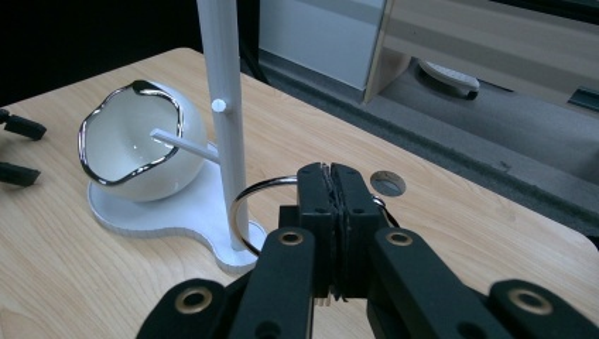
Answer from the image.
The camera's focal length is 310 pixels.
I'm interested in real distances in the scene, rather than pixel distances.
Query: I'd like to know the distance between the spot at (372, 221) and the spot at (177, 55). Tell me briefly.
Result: About 68.5 cm, straight-line.
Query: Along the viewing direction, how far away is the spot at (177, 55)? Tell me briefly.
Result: Roughly 65.1 cm from the viewpoint.
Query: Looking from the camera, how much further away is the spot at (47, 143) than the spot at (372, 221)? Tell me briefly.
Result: Roughly 35.5 cm farther from the camera.
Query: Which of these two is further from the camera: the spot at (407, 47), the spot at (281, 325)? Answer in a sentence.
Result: It would be the spot at (407, 47).
